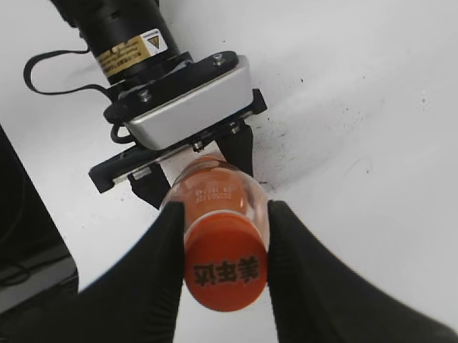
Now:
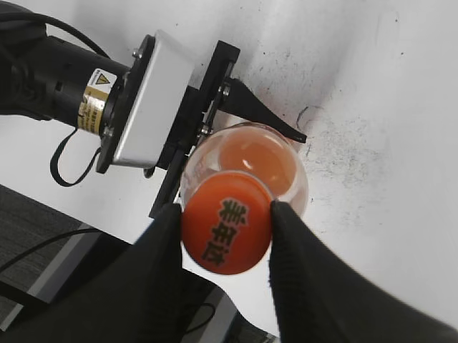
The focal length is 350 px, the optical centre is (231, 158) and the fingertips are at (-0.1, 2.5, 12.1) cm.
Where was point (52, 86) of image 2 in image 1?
[109, 10]
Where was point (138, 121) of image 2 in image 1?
[179, 109]
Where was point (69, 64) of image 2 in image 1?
[137, 5]
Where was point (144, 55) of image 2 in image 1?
[223, 66]
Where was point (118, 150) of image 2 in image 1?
[142, 117]
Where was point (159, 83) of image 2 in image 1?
[217, 96]
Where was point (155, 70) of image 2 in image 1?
[223, 85]
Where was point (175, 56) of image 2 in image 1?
[244, 87]
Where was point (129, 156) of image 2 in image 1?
[146, 129]
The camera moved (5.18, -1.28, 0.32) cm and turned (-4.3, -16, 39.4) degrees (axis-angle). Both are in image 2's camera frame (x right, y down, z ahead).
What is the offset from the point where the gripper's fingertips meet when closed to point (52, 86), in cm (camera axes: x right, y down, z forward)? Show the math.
Match in image 1: (109, 10)
Lens distortion: small
Without the rotation = (109, 10) rotated by (4.3, 16, -39.4) degrees = (134, 69)
Parallax in x = 134 - 52 = 82 px
Pixels from centre = 134 - 231 = -97 px
Depth = (focal length * move right - pixels from centre * move ahead) / parallax = (350 * 5.18 - (-97) * 0.32) / 82 = (1813 - (-31.04)) / 82 = 1844.04 / 82 = 22.5 cm
Right of the camera: about -11.4 cm
Down from the camera: about -4.6 cm
Offset = (right, down, depth) - fingertips = (-11.4, -4.6, 22.5) - (-0.1, 2.5, 12.1) = (-11.3, -7.1, 10.4) cm
Would the fingertips close on that exact spot? no
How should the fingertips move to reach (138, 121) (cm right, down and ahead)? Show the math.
Match in image 1: (179, 109)
Lens distortion: small
Without the rotation = (179, 109) rotated by (4.3, 16, -39.4) degrees = (242, 97)
Parallax in x = 242 - 138 = 104 px
Pixels from centre = 242 - 231 = 11 px
Depth = (focal length * move right - pixels from centre * move ahead) / parallax = (350 * 5.18 - 11 * 0.32) / 104 = (1813 - 3.52) / 104 = 1809.48 / 104 = 17.4 cm
Right of the camera = (x - centre x) * depth / focal length = (138 - 231) * 17.4 / 350 = -4.6 cm
Down from the camera = (y - centre y) * depth / focal length = (121 - 158) * 17.4 / 350 = -1.8 cm
Offset = (right, down, depth) - fingertips = (-4.6, -1.8, 17.4) - (-0.1, 2.5, 12.1) = (-4.5, -4.3, 5.3) cm
Would the fingertips close on that exact spot? no
